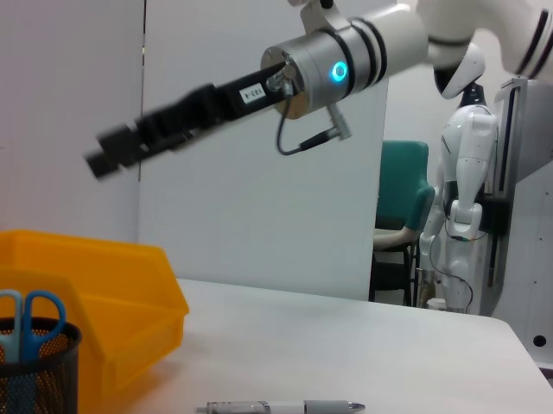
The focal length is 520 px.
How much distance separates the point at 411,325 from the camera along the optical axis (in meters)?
0.720

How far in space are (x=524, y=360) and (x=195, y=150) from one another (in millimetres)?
557

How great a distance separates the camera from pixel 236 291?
32.50 inches

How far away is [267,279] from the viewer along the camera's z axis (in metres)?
0.864

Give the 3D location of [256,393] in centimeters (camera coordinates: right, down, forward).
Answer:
(-1.3, 17.1, 48.8)

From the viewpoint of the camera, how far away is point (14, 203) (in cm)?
59.5

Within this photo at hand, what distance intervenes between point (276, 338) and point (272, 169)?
0.301 meters

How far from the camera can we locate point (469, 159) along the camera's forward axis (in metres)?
1.852

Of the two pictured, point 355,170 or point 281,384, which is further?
point 355,170

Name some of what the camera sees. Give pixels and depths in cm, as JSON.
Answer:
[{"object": "teal chair", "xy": [401, 193], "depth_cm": 179.9}]

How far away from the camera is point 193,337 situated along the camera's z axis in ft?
2.037

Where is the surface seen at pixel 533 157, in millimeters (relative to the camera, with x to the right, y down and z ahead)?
(954, -188, 1926)

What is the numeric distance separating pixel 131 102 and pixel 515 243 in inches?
63.43

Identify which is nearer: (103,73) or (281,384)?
(281,384)

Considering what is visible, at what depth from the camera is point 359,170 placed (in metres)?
0.810

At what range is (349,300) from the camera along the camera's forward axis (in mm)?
816

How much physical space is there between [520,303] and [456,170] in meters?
0.561

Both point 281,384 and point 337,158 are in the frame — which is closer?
point 281,384
